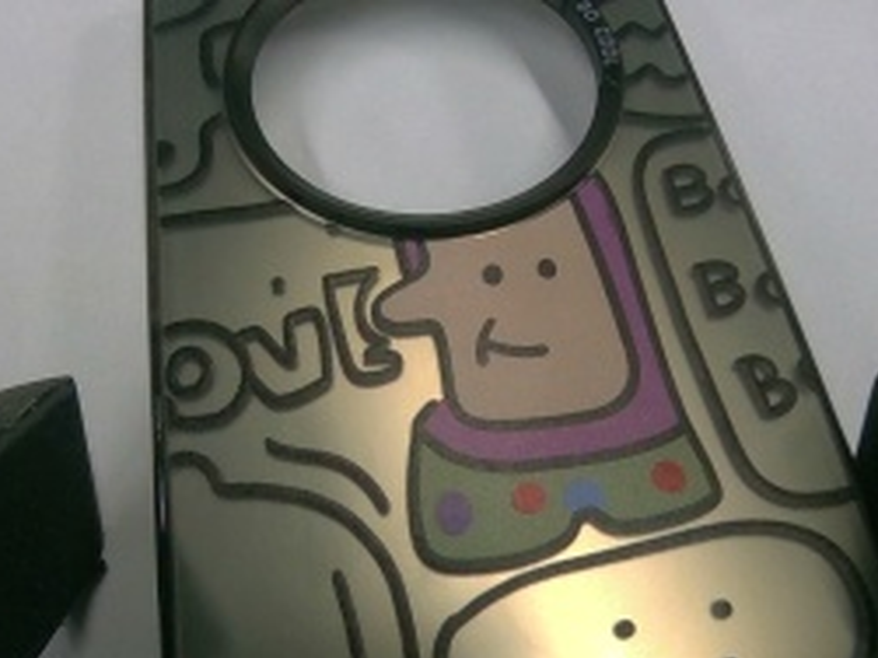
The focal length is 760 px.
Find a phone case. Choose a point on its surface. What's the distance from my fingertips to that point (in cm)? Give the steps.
Where the fingertips would meet: pixel (475, 464), depth: about 11.2 cm
Phone case: pixel (533, 621), depth: about 8.0 cm
Forward = object depth - fingertip depth = 8.0 - 11.2 = -3.2 cm
Right of the fingertips: about 0.4 cm
Down from the fingertips: about 1.5 cm
Distance = sqrt(forward^2 + right^2 + down^2) = sqrt((-3.2)^2 + 0.4^2 + 1.5^2) = 3.6 cm
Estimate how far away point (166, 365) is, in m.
0.09
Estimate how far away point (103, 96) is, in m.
0.12
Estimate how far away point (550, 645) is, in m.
0.08
